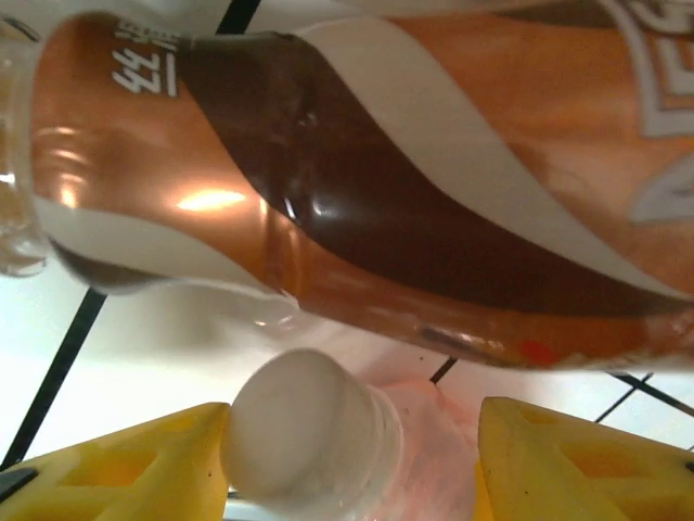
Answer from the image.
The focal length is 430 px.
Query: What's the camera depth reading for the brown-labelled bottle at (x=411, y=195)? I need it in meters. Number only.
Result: 0.044
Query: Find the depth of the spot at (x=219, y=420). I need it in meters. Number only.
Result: 0.083
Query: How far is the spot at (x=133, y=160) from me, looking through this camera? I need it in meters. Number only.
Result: 0.044
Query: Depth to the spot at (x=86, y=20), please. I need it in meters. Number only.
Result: 0.046
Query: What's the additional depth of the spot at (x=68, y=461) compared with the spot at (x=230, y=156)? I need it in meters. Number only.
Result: 0.021
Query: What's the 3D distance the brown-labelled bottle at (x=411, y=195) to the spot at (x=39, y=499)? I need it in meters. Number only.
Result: 0.063
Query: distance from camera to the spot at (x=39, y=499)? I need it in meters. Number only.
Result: 0.057
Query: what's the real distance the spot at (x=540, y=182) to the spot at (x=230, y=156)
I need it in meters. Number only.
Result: 0.032
